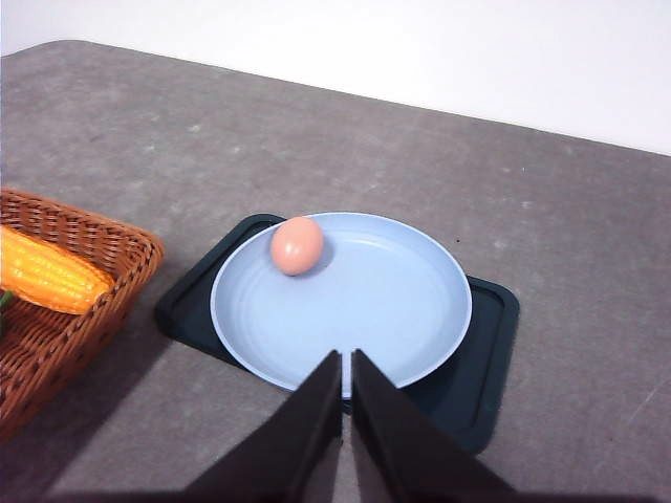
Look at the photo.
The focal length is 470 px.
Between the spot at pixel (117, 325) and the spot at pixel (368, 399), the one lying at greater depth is the spot at pixel (117, 325).
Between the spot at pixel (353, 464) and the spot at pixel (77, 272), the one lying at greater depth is the spot at pixel (77, 272).
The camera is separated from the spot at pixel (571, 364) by 36.3 centimeters.
